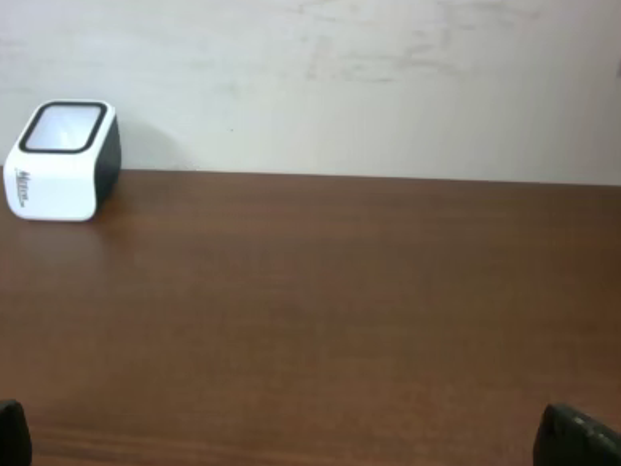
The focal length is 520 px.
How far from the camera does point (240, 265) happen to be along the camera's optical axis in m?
0.448

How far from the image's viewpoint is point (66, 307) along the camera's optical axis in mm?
386

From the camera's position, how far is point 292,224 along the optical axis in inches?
20.49

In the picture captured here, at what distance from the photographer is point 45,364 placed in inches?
13.10

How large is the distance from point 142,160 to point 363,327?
1.245ft

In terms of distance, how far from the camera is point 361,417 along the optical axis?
310 mm

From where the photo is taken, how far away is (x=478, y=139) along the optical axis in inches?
24.16

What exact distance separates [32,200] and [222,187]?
0.649 feet

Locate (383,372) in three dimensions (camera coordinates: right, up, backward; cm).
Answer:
(4.8, -9.2, -34.5)

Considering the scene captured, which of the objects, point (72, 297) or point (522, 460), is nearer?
point (522, 460)

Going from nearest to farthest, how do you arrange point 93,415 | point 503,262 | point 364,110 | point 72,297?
point 93,415 < point 72,297 < point 503,262 < point 364,110

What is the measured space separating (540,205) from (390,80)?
0.702 feet

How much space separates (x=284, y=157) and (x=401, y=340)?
317 millimetres

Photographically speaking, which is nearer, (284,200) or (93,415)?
(93,415)

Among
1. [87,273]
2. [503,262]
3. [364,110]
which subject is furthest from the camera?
[364,110]

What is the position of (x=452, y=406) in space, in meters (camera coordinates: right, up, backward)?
(0.087, -0.106, -0.322)

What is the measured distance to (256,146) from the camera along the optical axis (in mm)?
617

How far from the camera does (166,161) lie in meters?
0.628

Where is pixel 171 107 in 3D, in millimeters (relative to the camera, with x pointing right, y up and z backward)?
(-162, 145, -595)

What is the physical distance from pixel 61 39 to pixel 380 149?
0.381 metres

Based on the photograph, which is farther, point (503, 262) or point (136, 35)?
point (136, 35)

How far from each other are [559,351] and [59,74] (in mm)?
569

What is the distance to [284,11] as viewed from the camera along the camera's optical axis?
546 millimetres
